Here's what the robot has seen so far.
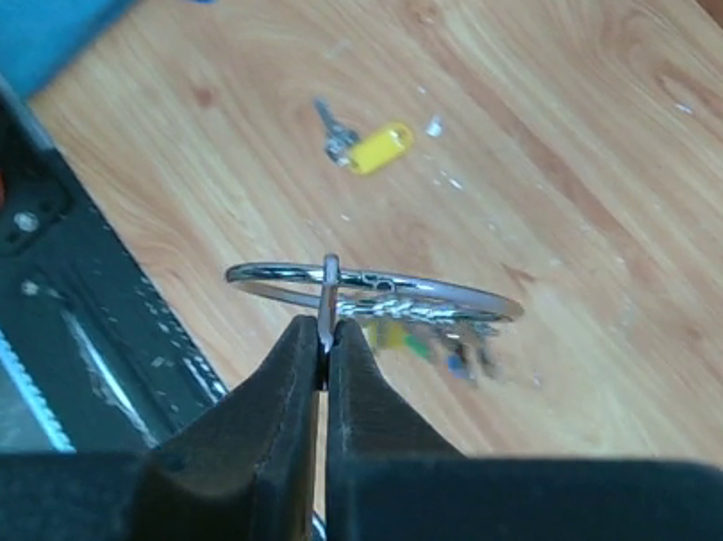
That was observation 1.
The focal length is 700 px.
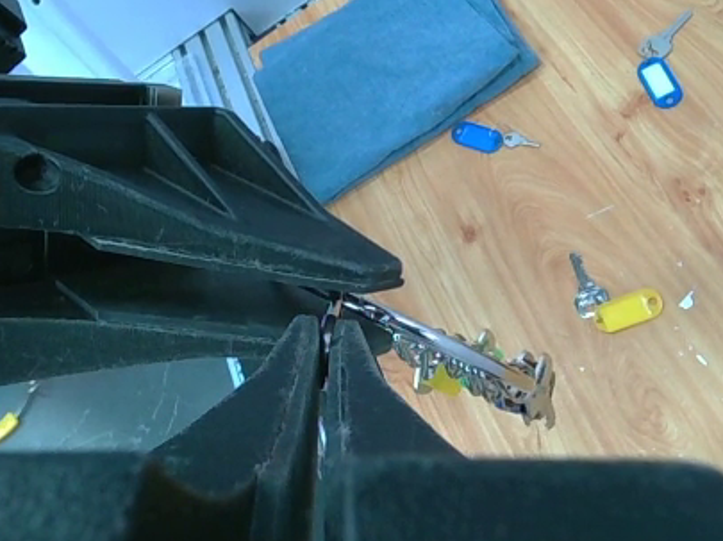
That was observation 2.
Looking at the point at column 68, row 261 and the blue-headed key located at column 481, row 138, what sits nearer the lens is the point at column 68, row 261.
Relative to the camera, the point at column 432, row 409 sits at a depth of 54.1 cm.
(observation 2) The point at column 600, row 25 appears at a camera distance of 59.2 cm.
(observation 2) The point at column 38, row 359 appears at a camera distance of 15.8 cm.
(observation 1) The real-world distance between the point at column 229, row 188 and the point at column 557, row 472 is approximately 48.4 cm.
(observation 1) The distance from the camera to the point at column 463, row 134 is 46.9 cm.
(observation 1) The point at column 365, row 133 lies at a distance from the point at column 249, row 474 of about 43.0 cm.
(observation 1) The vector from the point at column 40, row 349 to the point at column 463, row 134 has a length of 34.7 cm.
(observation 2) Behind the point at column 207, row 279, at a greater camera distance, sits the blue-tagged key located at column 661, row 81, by 37.4 cm.
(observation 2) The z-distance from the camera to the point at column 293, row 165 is 66.5 cm.
